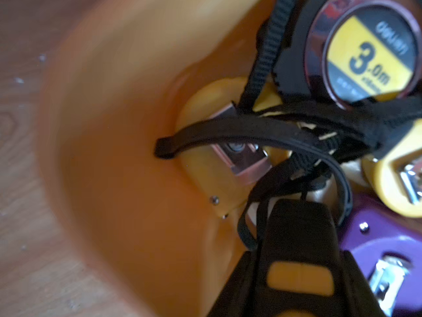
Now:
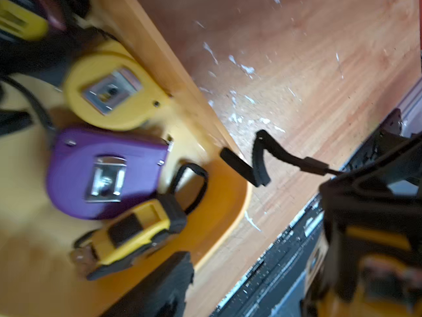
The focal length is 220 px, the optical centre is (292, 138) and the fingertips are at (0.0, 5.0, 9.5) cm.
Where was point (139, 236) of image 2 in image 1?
out of view
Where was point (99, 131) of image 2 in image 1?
[392, 216]
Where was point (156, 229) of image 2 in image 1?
out of view
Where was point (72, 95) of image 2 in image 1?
[385, 164]
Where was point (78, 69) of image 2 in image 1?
[409, 134]
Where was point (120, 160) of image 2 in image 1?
[406, 263]
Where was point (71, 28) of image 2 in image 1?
[419, 84]
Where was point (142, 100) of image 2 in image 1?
out of view
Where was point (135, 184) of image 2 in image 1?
[408, 296]
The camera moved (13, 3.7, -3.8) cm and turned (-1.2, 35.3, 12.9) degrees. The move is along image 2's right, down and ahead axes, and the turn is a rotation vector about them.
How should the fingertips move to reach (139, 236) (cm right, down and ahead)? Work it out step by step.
Same point in image 1: out of view, so can't triangulate
Depth ≈ 17.2 cm
Right of the camera ≈ -12.0 cm
Down from the camera ≈ 7.2 cm
From the fingertips = (right, down, depth) - fingertips = (-12.0, 7.2, 17.2) - (0.0, 5.0, 9.5) = (-12.0, 2.2, 7.7) cm
Is that point where the fingertips would close? no
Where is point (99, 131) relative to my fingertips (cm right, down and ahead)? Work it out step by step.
Same point in image 1: (392, 216)
Lens distortion: small
Without the rotation = (392, 216) rotated by (1.2, -35.3, -12.9) degrees = (264, 197)
Shift in x = 264 - 99 = 165 px
Pixels from centre = 264 - 292 = -28 px
Depth = (focal length * move right - pixels from centre * move ahead) / shift = (220 * 13 - (-28) * (-3.8)) / 165 = (2860 - 106.4) / 165 = 2753.6 / 165 = 16.7 cm
Right of the camera = (x - centre x) * depth / focal length = (99 - 292) * 16.7 / 220 = -14.7 cm
Down from the camera = (y - centre y) * depth / focal length = (131 - 138) * 16.7 / 220 = -0.5 cm
From the fingertips = (right, down, depth) - fingertips = (-14.7, -0.5, 16.7) - (0.0, 5.0, 9.5) = (-14.7, -5.5, 7.2) cm
Is that point where the fingertips would close? no
